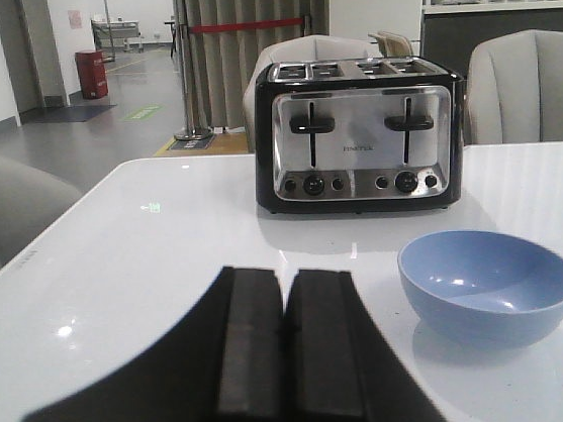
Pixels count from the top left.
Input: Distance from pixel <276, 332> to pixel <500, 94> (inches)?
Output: 54.4 inches
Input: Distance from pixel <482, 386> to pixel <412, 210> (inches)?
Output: 12.0 inches
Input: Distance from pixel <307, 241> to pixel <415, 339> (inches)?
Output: 8.1 inches
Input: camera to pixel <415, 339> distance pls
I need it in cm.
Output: 41.2 centimeters
